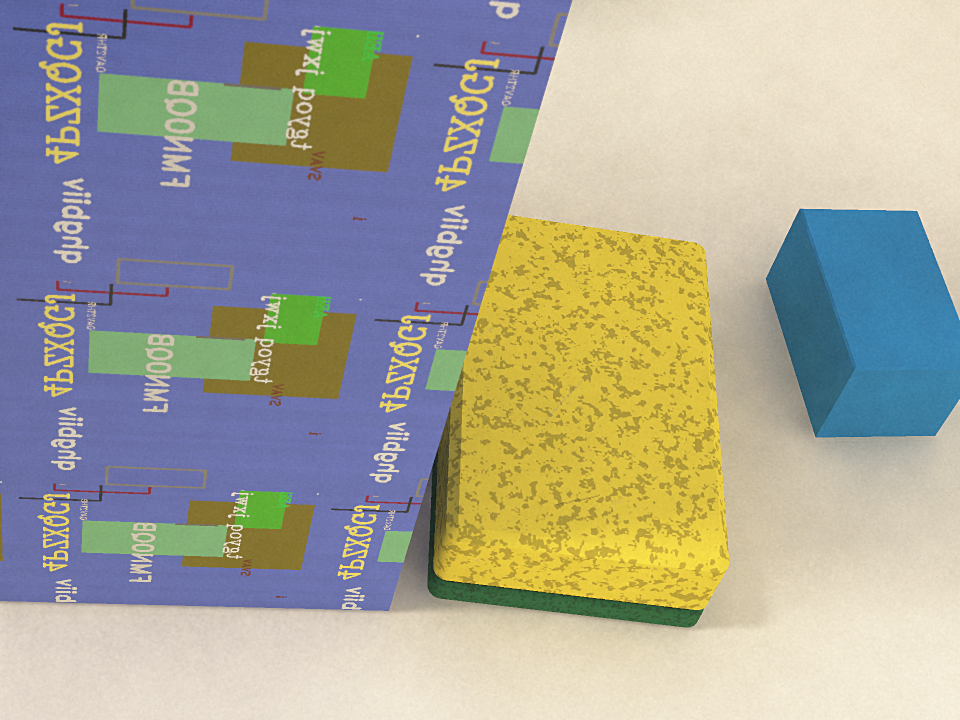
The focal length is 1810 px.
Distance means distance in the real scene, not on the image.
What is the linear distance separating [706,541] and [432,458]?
0.215 feet

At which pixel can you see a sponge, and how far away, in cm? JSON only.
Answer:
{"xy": [584, 433], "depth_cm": 35.9}

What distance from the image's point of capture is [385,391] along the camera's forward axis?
29.6 centimetres

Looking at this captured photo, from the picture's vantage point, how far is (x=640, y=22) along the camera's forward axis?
1.565 ft

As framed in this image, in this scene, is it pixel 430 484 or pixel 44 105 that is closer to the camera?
pixel 44 105

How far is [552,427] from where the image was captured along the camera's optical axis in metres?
0.358

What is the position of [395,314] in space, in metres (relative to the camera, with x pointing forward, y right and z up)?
(0.280, -0.013, 0.007)

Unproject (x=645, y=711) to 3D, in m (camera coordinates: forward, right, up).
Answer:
(0.351, 0.032, -0.068)

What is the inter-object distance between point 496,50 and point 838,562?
0.595ft

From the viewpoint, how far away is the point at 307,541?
0.330m

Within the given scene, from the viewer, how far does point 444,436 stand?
36.3 centimetres

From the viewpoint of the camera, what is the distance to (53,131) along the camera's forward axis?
24.3cm

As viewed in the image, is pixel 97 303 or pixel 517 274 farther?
pixel 517 274

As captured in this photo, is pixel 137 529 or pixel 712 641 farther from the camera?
pixel 712 641

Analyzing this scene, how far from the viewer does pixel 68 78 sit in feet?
0.775

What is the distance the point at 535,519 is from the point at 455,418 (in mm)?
27

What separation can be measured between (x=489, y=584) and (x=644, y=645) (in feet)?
0.113

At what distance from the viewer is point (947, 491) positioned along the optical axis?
39.9 centimetres
